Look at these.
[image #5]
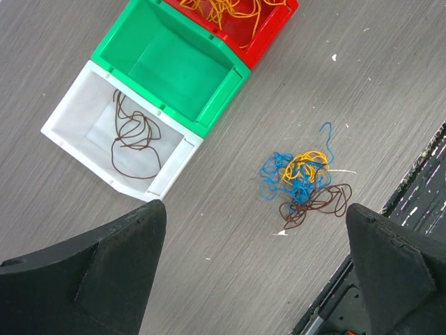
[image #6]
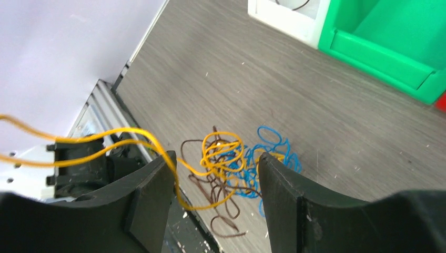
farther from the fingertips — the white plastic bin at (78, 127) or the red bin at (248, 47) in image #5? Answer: The white plastic bin.
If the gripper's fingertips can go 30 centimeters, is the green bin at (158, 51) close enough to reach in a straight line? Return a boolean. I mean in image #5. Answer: False
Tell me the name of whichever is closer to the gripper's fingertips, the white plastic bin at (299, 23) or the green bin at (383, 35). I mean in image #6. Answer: The white plastic bin.
